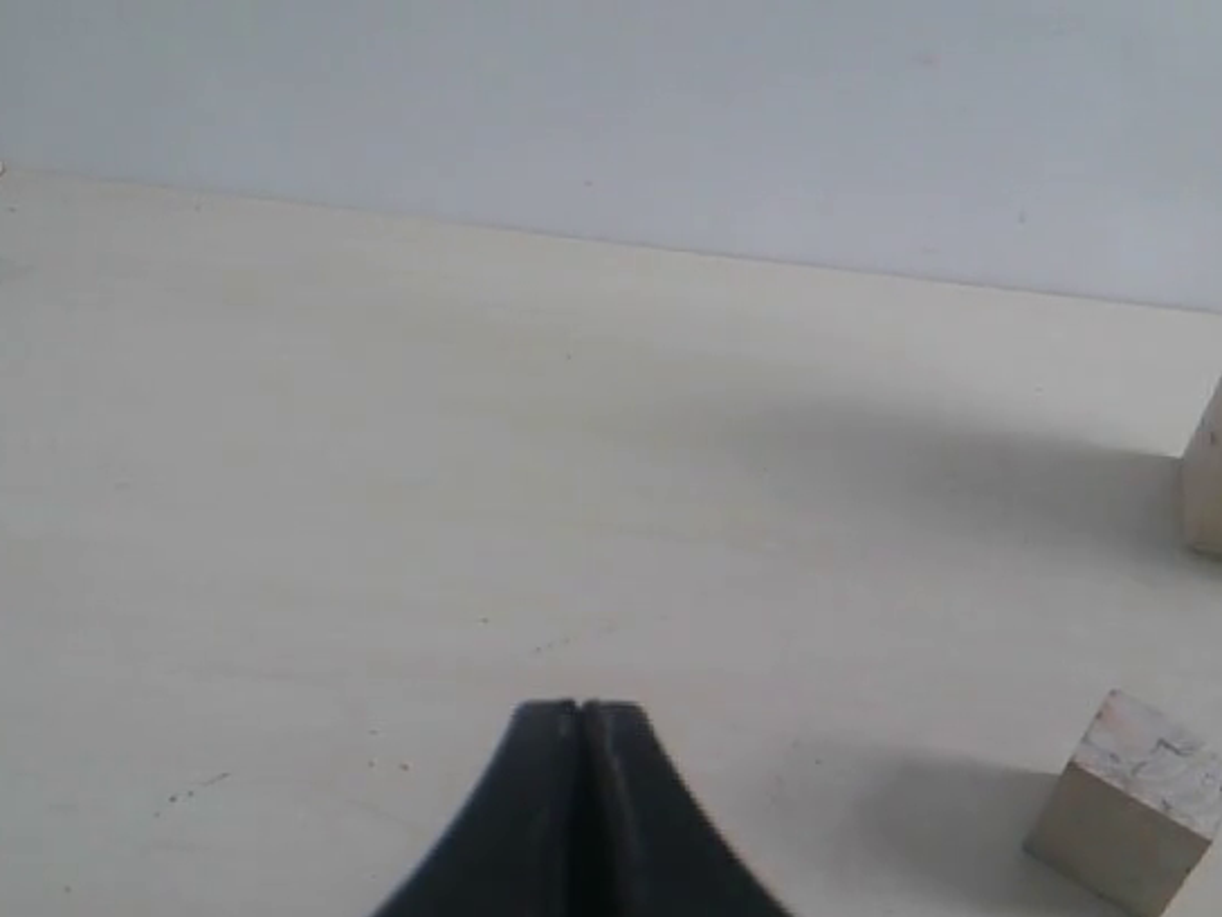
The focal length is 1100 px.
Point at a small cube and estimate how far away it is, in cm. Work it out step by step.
Location: (1137, 801)
Opposite edges: (1086, 885), (1184, 729)
Size in pixels = sqrt((1184 - 1086)^2 + (885 - 729)^2) = 184 px
Actual size: about 5.2 cm
Depth = focal length * actual size / size in pixels = 1100 * 5.2 / 184 = 31.1 cm
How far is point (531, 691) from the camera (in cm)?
35.9
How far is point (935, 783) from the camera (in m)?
0.346
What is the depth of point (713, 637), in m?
0.389
